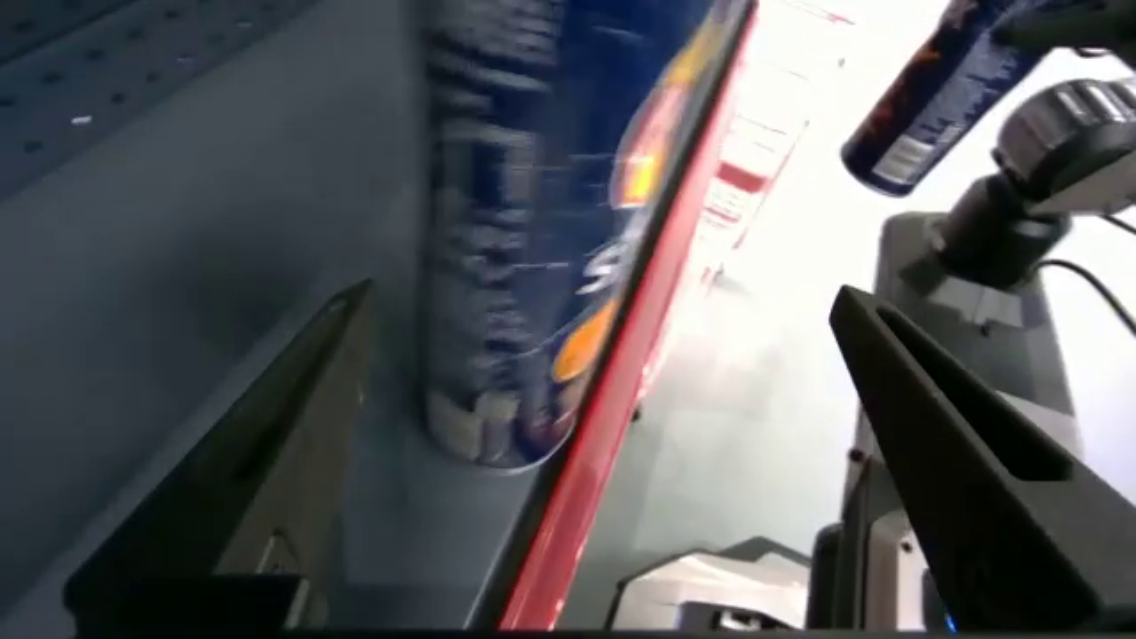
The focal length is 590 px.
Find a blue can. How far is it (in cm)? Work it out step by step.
Position in the image: (964, 70)
Edge pixels: (928, 41), (992, 104)
Apparent size = sqrt((992 - 928)^2 + (104 - 41)^2) = 90 px
True size: about 6.2 cm
Distance from the camera = focal length * true size / apparent size = 590 * 6.2 / 90 = 40.6 cm
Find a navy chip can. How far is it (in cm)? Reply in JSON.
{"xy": [565, 77], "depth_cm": 12.0}
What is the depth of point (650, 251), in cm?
32.9
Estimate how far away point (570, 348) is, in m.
0.193
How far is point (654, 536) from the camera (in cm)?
114.2
